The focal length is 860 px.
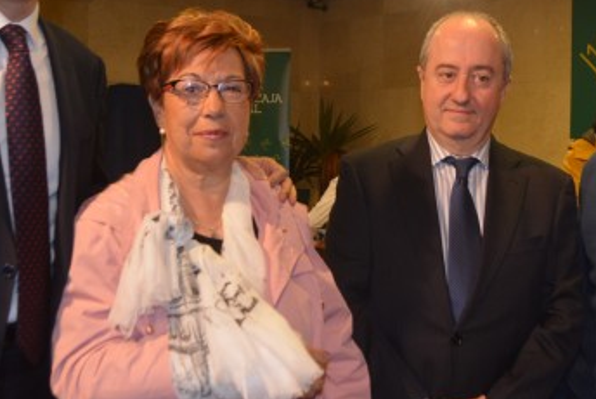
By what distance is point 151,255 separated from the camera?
5.11ft

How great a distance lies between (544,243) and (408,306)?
0.37 m

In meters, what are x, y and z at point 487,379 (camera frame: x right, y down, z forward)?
(0.46, 0.44, 2.13)

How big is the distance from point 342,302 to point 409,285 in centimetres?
29

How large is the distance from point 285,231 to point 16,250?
539 mm

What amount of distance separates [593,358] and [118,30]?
7604 millimetres

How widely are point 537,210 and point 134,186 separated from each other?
3.37 feet

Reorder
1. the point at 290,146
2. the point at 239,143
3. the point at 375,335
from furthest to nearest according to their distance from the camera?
1. the point at 290,146
2. the point at 375,335
3. the point at 239,143

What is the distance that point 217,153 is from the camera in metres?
1.73

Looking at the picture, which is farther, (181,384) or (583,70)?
(583,70)

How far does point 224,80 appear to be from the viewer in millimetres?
1732

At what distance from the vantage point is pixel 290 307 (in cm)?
174

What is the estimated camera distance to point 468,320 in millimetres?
2096

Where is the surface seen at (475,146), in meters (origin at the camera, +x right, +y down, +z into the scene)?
(0.45, -0.14, 2.19)

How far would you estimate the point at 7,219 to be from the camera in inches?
63.3

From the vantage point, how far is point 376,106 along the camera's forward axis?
9.97m

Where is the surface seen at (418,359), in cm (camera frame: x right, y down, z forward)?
(29, 39, 213)

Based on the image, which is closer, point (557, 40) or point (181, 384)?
point (181, 384)

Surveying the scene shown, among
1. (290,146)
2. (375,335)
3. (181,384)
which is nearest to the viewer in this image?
(181,384)

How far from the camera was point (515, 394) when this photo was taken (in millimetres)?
2059

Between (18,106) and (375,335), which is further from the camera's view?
(375,335)

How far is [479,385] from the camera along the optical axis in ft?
6.95

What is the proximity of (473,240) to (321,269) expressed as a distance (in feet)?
1.59
